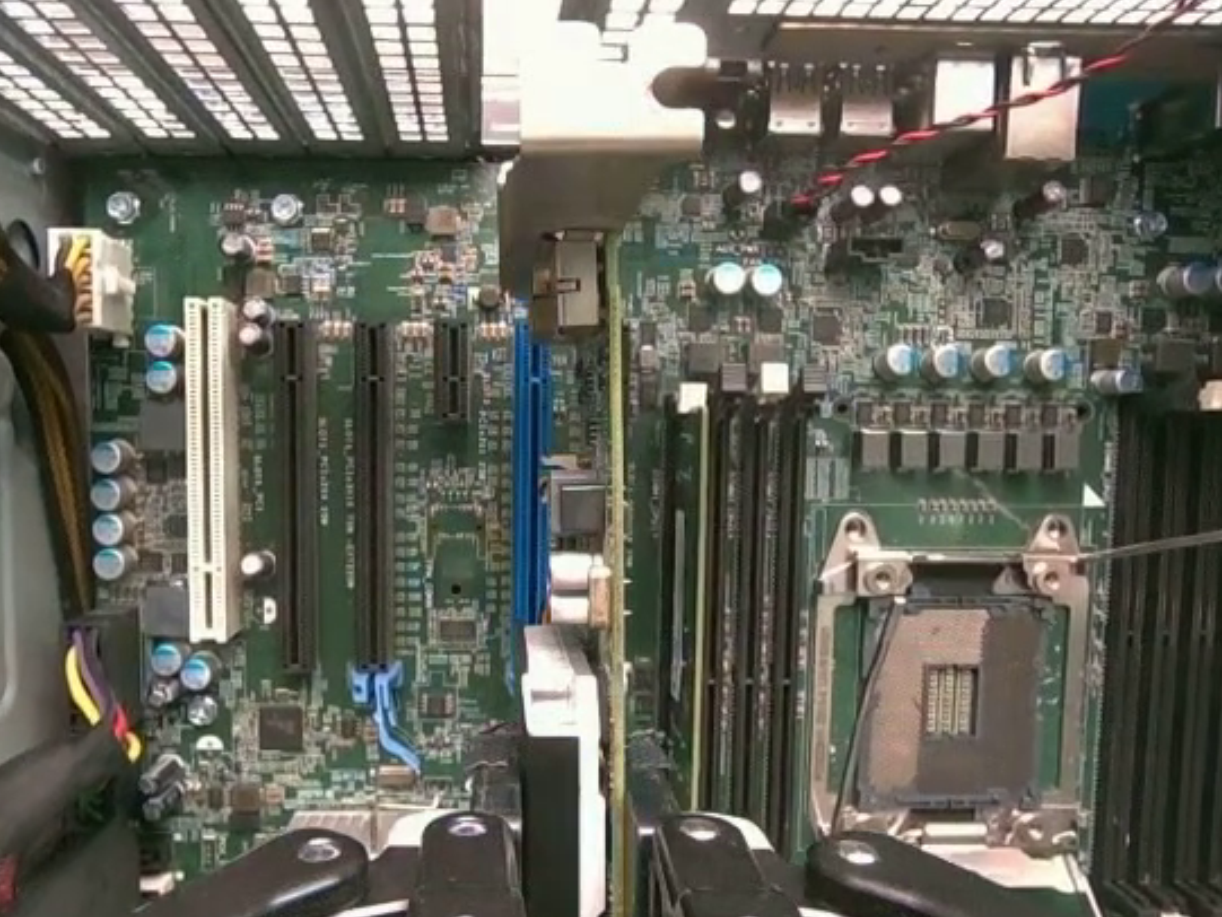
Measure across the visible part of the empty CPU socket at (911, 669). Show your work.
Actual size ≈ 7.7 cm
Opposite edges: (811, 667), (1082, 673)
Size in the image = √((1082 - 811)² + (673 - 667)²) = 271 px
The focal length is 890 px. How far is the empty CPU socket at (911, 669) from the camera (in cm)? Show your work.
Distance from the camera = focal length × actual size / size in the image = 890 × 7.7 / 271 = 25.3 cm
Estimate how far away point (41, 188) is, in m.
0.221
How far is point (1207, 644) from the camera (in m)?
0.243
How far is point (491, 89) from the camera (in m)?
0.188
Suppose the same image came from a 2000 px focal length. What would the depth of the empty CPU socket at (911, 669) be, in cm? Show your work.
Distance from the camera = focal length × actual size / size in the image = 2000 × 7.7 / 271 = 56.8 cm
